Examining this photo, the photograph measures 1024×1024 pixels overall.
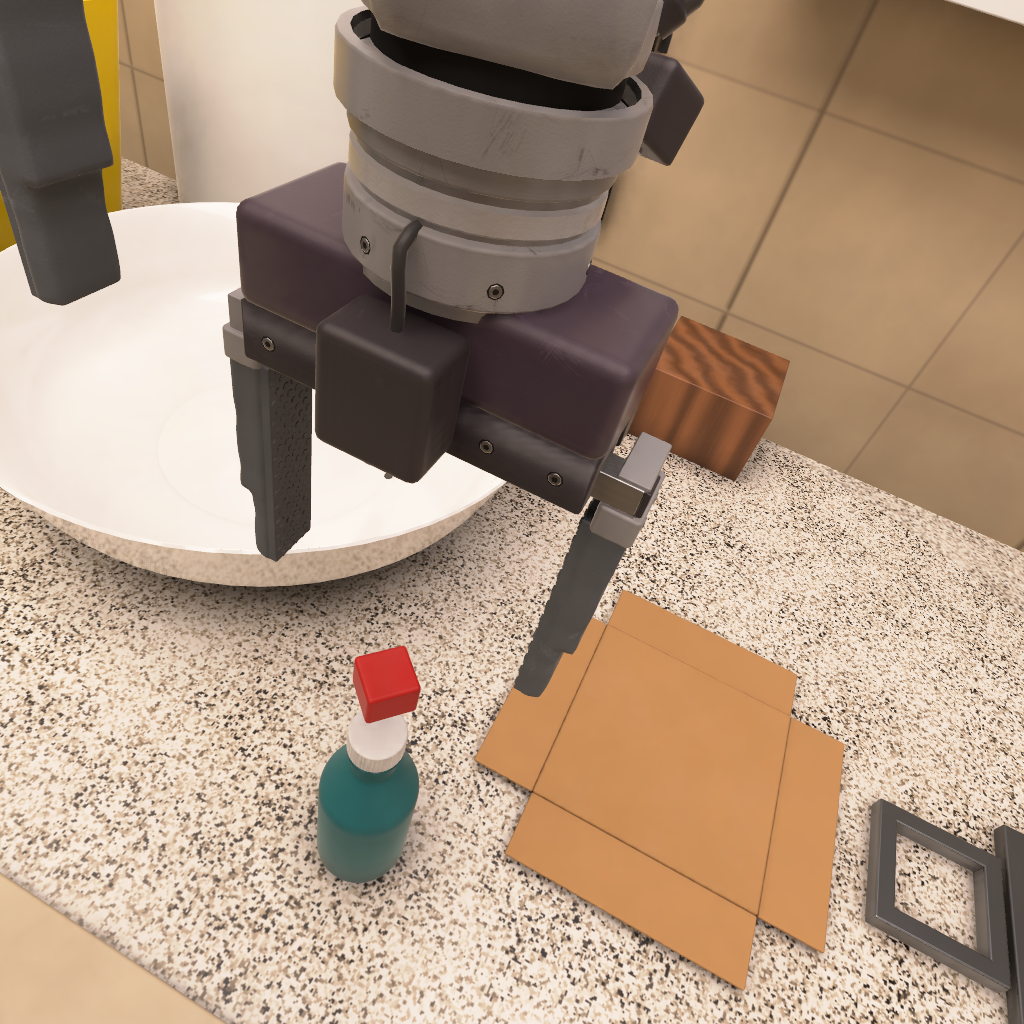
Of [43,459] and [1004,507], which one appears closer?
[43,459]

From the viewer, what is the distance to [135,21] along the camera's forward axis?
126.0cm

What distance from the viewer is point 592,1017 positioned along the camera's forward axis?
1.449 feet

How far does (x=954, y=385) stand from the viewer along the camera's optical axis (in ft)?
3.455

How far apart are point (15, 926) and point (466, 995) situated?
268 mm

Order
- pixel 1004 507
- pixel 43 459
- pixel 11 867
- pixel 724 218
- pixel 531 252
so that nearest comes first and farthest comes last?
pixel 531 252
pixel 11 867
pixel 43 459
pixel 724 218
pixel 1004 507

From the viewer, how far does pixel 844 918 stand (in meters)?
0.518

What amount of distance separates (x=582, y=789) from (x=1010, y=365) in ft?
3.009

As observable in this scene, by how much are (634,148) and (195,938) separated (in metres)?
0.489

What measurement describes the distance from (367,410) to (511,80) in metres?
0.077

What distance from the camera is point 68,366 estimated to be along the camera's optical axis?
0.683 meters

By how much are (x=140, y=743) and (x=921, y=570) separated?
81.2 centimetres

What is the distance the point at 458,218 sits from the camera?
0.481 ft

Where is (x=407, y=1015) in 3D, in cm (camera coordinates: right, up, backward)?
(-6.3, -30.4, -42.3)

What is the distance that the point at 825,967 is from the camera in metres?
0.491

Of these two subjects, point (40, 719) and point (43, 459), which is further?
point (43, 459)

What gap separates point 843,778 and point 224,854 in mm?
494

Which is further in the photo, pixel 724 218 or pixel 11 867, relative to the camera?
pixel 724 218

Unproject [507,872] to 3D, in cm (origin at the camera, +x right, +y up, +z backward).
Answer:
(-0.3, -25.3, -49.1)

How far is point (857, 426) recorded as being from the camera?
45.36 inches

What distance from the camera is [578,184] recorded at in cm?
14.7

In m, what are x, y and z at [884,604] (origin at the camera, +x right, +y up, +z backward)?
(0.405, -0.101, -0.761)

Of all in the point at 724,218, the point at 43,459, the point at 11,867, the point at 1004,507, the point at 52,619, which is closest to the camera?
the point at 11,867
